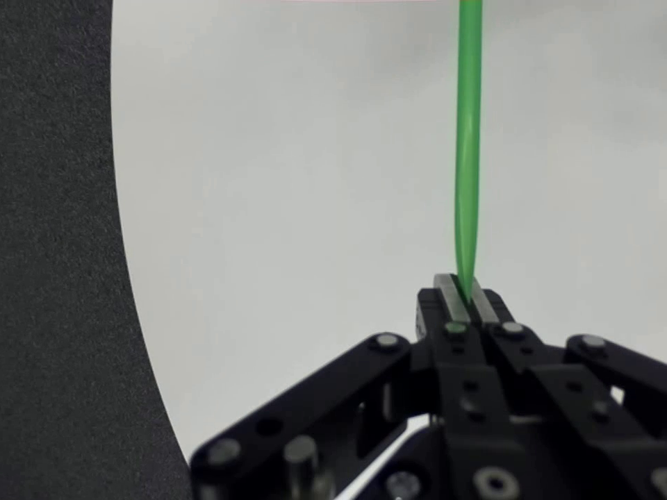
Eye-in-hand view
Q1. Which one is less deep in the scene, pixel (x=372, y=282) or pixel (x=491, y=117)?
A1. Pixel (x=491, y=117) is in front.

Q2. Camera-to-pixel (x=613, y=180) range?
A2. Approximately 22.8 cm.

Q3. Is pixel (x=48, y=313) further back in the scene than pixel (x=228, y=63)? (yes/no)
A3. yes

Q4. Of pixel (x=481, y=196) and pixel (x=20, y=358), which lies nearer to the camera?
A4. Pixel (x=481, y=196).

